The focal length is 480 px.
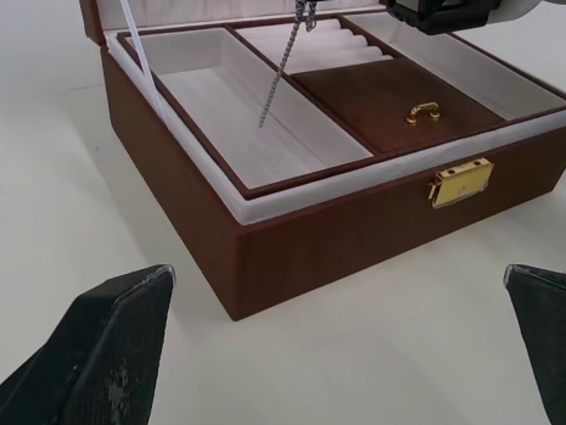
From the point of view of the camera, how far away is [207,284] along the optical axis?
213 mm

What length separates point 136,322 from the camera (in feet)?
0.256

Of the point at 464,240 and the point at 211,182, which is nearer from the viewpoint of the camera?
the point at 211,182

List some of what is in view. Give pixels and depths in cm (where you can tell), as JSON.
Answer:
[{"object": "silver chain", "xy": [281, 71]}, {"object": "gold clasp", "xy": [461, 179], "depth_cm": 21.5}, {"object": "tray", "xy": [390, 96], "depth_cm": 23.9}]

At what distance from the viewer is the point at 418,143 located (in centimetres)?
20.8

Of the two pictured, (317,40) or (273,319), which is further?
(317,40)

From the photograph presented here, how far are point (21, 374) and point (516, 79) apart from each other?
0.306m

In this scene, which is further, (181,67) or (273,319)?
(181,67)

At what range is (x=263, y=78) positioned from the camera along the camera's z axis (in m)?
0.257

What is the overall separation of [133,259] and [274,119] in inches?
3.82

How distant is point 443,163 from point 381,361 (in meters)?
0.091

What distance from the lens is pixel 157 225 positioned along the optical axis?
240mm

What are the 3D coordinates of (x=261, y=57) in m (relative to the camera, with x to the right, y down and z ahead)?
(-0.011, -0.082, 0.260)

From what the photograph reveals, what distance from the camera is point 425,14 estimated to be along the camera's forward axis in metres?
0.190

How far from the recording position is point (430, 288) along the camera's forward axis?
0.223m

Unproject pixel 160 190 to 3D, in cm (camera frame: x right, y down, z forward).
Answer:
(-6.1, -1.1, 24.2)

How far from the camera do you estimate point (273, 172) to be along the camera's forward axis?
214 mm

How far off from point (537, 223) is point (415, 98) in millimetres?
106
